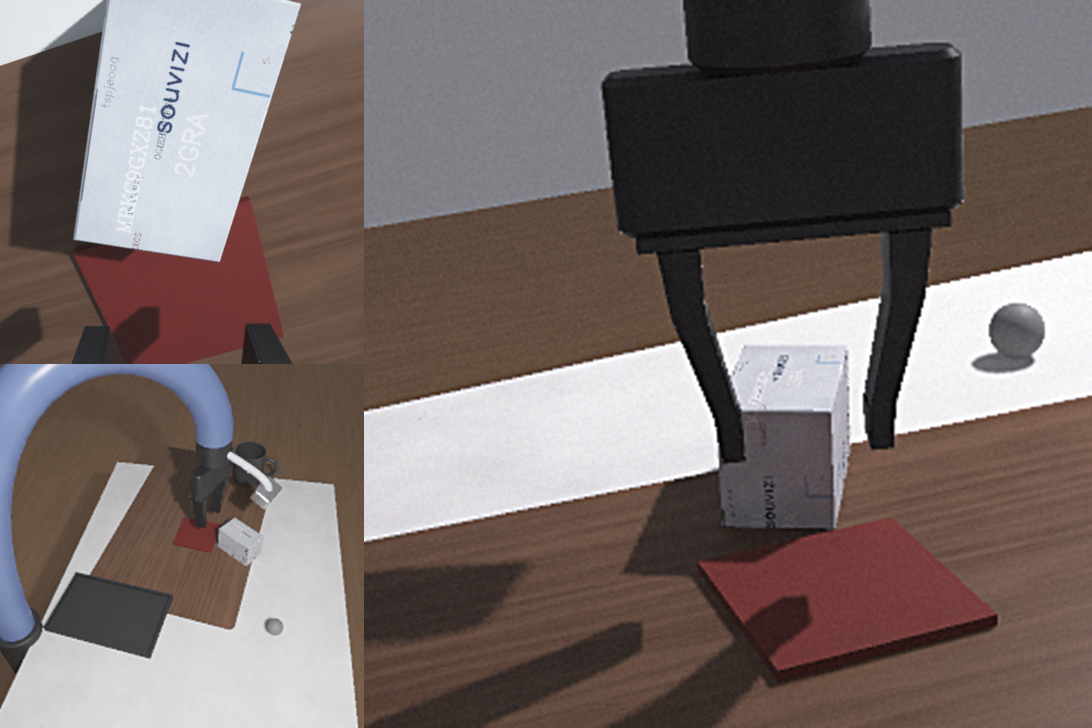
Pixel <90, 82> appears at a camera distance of 15.7 centimeters.
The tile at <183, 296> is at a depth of 19.8 centimeters.
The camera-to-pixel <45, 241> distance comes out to 18.3 centimeters.
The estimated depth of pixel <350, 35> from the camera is 16.1 centimeters.
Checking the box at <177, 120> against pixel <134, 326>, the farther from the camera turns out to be pixel <134, 326>.
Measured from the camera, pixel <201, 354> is 21.5 centimeters away.
